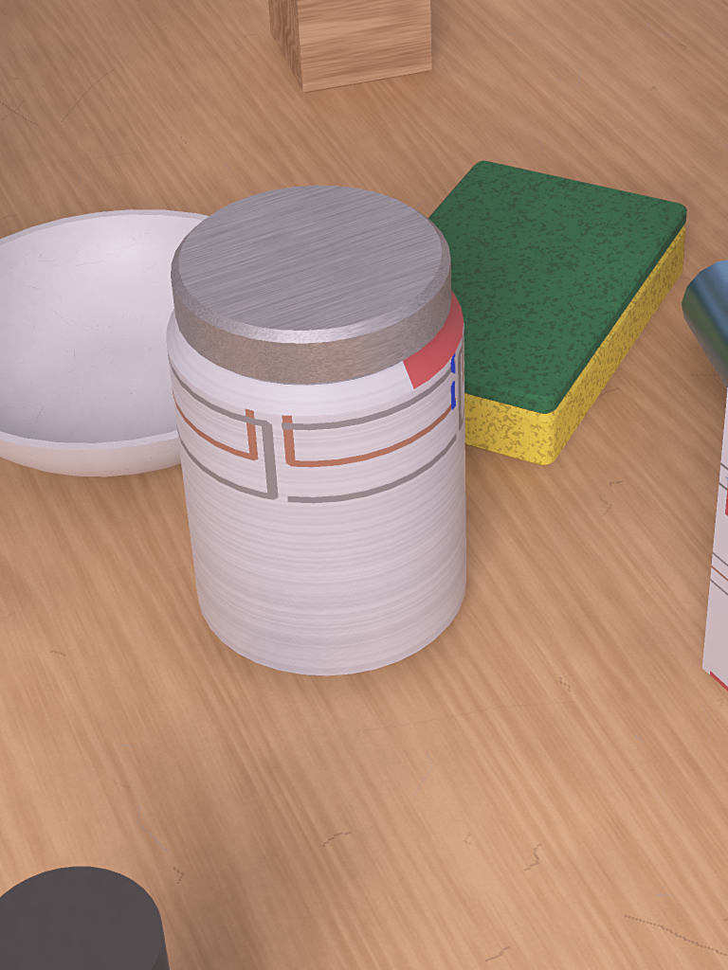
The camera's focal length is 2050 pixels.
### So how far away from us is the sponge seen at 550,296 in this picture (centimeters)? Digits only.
60.4

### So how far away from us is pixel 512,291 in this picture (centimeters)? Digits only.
60.7

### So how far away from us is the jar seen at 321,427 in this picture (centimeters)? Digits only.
46.4

